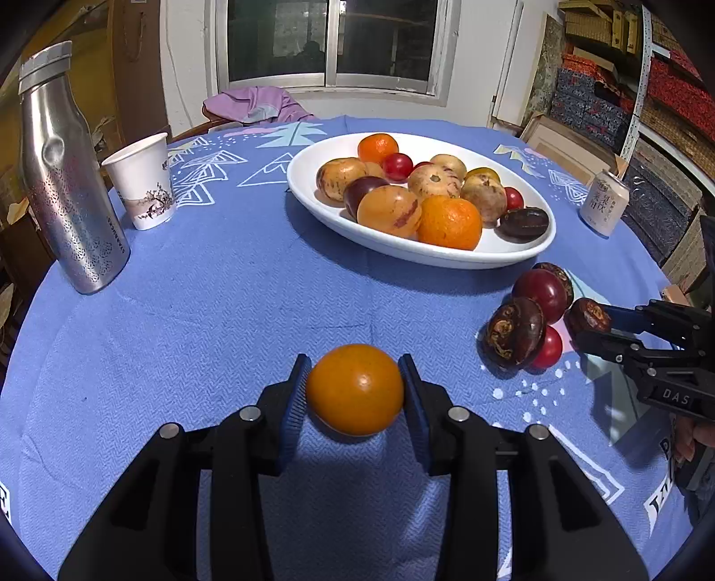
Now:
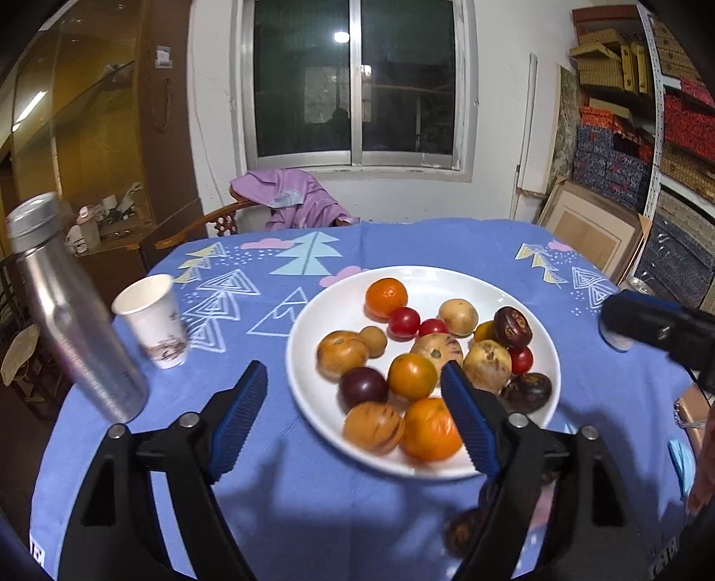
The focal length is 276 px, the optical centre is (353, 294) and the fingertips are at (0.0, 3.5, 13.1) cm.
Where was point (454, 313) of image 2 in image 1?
[444, 162]
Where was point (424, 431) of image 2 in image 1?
[442, 213]
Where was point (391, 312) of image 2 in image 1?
[384, 157]
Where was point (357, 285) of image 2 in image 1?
[348, 140]
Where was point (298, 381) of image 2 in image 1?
[304, 194]
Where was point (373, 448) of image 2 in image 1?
[391, 228]
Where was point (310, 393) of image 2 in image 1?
[317, 203]
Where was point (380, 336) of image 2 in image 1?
[377, 169]
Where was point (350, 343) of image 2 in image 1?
[351, 163]
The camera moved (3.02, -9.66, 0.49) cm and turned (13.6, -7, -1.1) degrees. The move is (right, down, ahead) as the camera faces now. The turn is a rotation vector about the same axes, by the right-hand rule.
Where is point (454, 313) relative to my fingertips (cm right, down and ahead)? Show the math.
Match in image 1: (444, 162)
Lens distortion: too large to triangulate
Estimated depth ≈ 26.9 cm
Right of the camera ≈ 10.4 cm
Down from the camera ≈ 1.9 cm
From the fingertips = (right, down, depth) − fingertips = (10.4, 1.9, 26.9) − (0.0, 3.5, 13.1) = (10.4, -1.6, 13.8) cm
Would the fingertips close on that exact spot? no
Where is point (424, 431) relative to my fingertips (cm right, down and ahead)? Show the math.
Match in image 1: (442, 213)
Lens distortion: too large to triangulate
Estimated depth ≈ 15.3 cm
Right of the camera ≈ 4.5 cm
Down from the camera ≈ 8.6 cm
From the fingertips = (right, down, depth) − fingertips = (4.5, 8.6, 15.3) − (0.0, 3.5, 13.1) = (4.5, 5.1, 2.2) cm
Would the fingertips close on that exact spot? no
